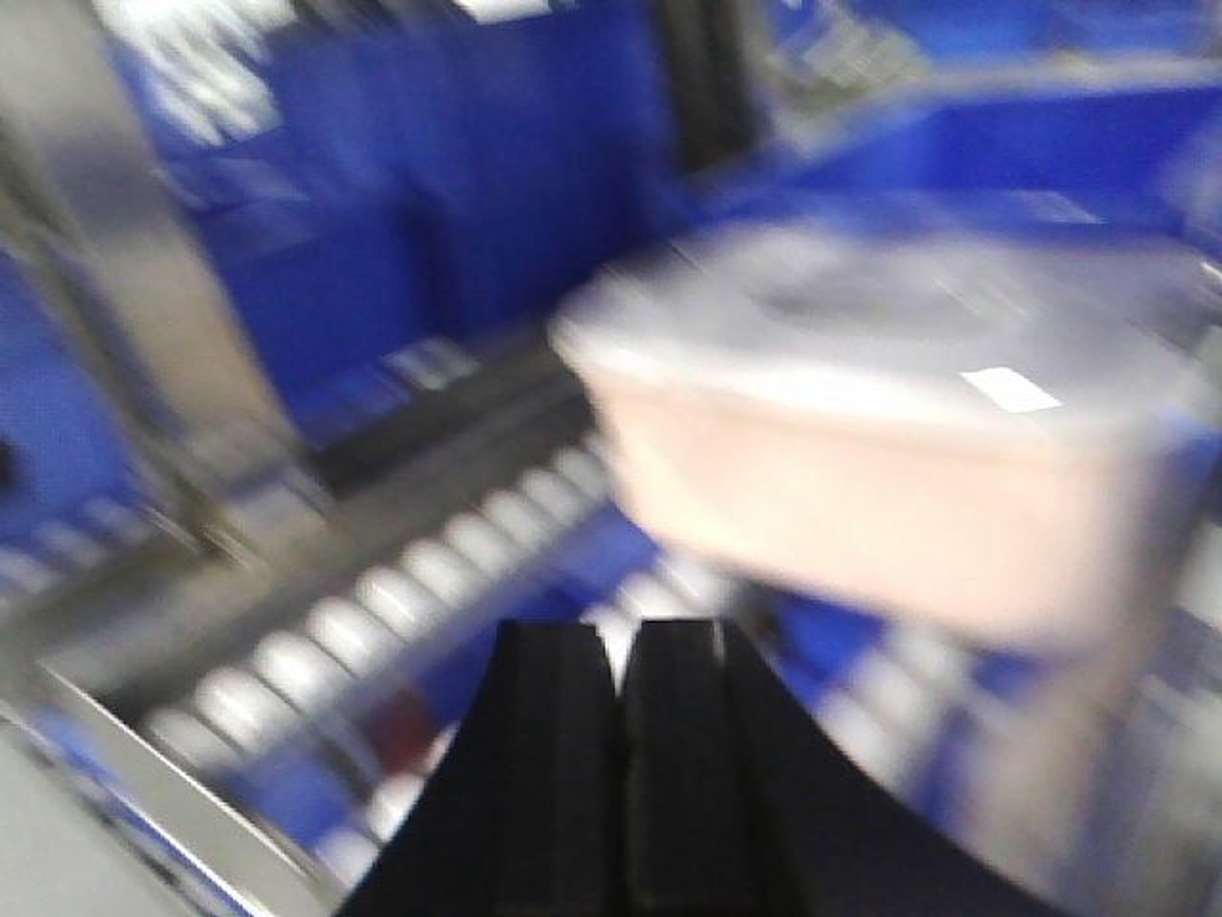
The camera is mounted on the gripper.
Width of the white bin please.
About 276 mm.
